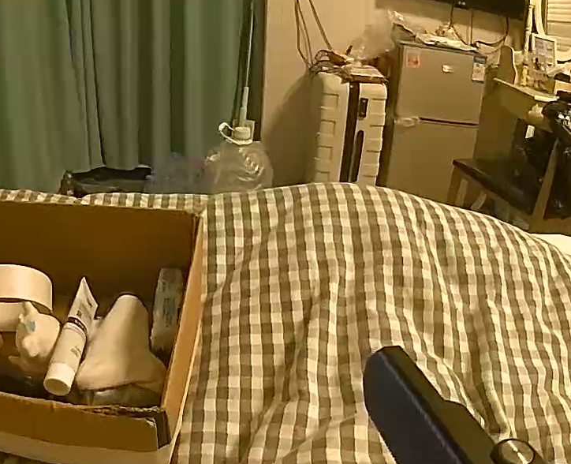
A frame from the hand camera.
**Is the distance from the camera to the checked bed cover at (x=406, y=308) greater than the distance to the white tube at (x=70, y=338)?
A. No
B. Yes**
B. Yes

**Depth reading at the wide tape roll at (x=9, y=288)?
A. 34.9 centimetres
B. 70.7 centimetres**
A. 34.9 centimetres

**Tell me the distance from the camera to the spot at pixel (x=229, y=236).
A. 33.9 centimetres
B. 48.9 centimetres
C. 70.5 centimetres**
B. 48.9 centimetres

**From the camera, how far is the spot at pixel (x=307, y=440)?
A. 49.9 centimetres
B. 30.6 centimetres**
B. 30.6 centimetres

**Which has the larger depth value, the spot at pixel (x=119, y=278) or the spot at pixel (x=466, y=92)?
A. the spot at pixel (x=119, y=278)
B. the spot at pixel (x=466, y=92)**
B. the spot at pixel (x=466, y=92)

